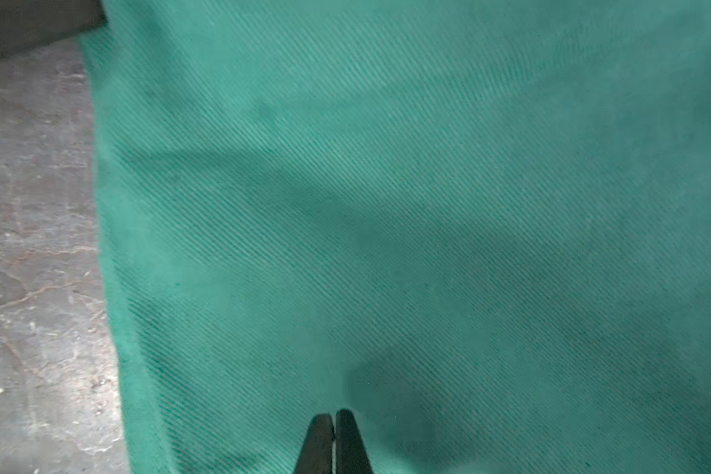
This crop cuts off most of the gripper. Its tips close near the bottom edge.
Measured from the fingertips, the dark green trousers at (x=431, y=171) are eight centimetres away.
